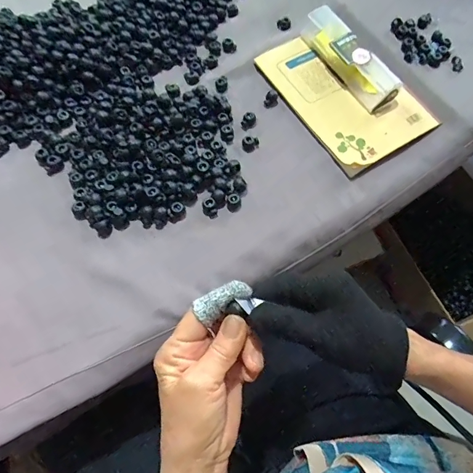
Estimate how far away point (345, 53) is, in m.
0.451
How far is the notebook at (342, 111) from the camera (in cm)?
47.1
